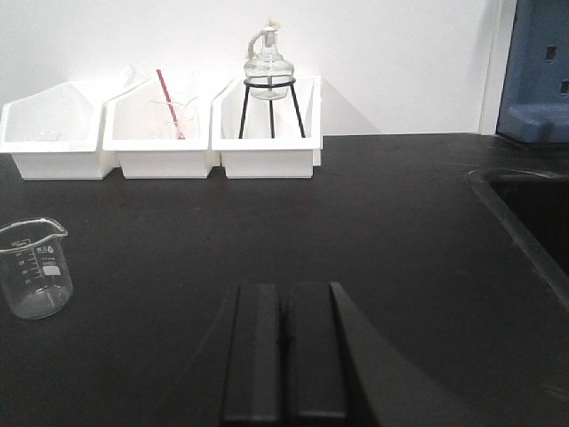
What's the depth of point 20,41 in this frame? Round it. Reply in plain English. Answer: That's 0.81 meters.
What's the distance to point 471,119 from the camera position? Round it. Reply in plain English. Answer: The camera is 0.81 meters from point 471,119.
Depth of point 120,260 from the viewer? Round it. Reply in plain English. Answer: That's 0.48 meters.
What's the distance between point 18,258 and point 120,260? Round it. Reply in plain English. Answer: Straight line: 0.12 meters.
